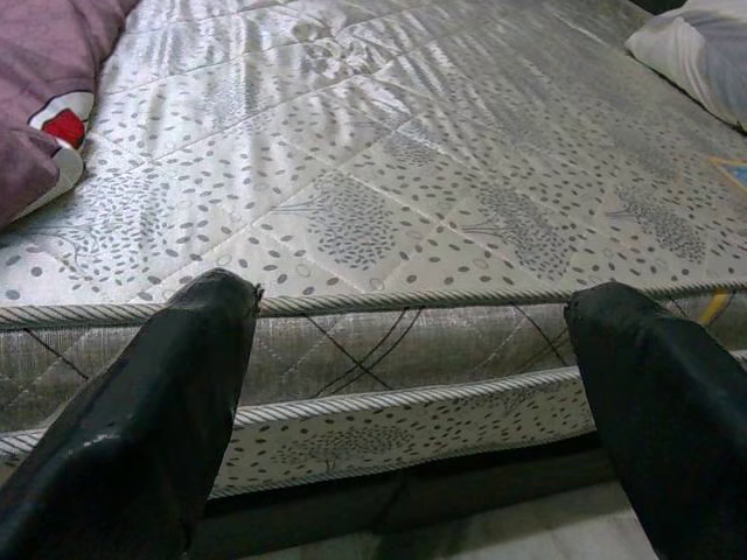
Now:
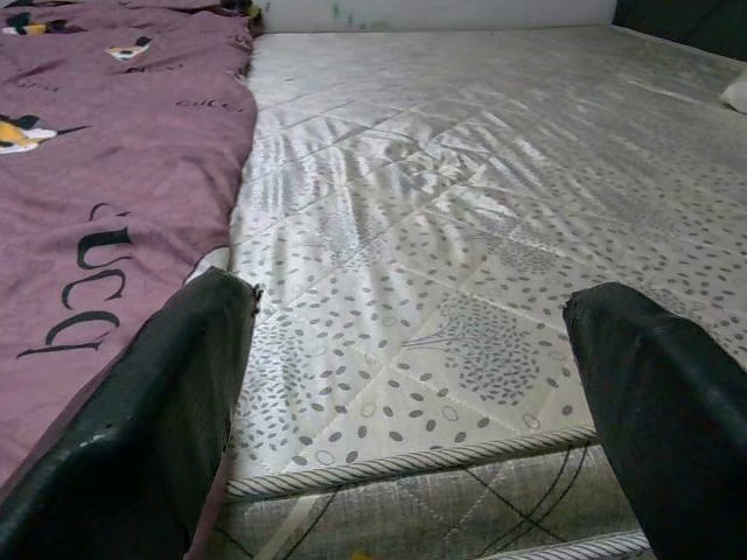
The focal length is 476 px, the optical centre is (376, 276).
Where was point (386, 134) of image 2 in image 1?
[298, 14]
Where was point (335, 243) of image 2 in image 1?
[220, 109]
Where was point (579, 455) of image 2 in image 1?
[413, 315]
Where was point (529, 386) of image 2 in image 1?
[382, 256]
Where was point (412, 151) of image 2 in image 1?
[322, 35]
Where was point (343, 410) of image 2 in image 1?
[198, 258]
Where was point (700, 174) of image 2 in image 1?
[586, 106]
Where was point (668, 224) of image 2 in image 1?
[544, 142]
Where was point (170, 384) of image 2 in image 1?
on the gripper
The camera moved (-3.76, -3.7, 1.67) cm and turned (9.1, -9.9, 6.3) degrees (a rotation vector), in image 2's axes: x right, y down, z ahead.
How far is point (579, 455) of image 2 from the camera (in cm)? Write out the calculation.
In image 1: (413, 315)
Lens distortion: small
Without the rotation = (413, 315) rotated by (-9.1, 9.9, -6.3) degrees = (509, 386)
Shift in x = 509 - 579 = -70 px
Pixels from centre = 509 - 376 = 133 px
Depth = (focal length * move right - pixels from centre * move ahead) / shift = (476 * (-3.76) - 133 * 1.67) / (-70) = (-1789.76 - 222.11) / (-70) = -2011.87 / (-70) = 28.7 cm
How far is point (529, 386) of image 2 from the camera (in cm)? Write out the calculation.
In image 1: (382, 256)
Lens distortion: small
Without the rotation = (382, 256) rotated by (-9.1, 9.9, -6.3) degrees = (467, 327)
Shift in x = 467 - 529 = -62 px
Pixels from centre = 467 - 376 = 91 px
Depth = (focal length * move right - pixels from centre * move ahead) / shift = (476 * (-3.76) - 91 * 1.67) / (-62) = (-1789.76 - 151.97) / (-62) = -1941.73 / (-62) = 31.3 cm
